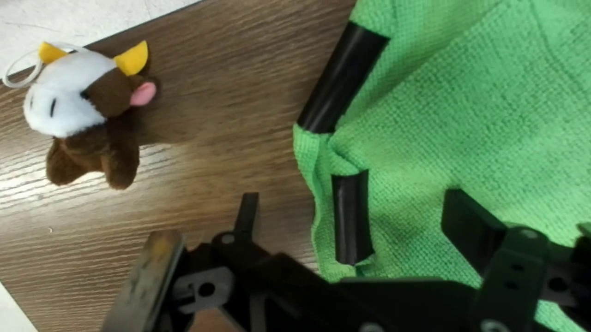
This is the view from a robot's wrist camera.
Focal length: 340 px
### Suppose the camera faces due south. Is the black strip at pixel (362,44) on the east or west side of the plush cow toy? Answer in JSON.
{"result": "west"}

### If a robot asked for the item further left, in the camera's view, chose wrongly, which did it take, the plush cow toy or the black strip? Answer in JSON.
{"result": "the black strip"}

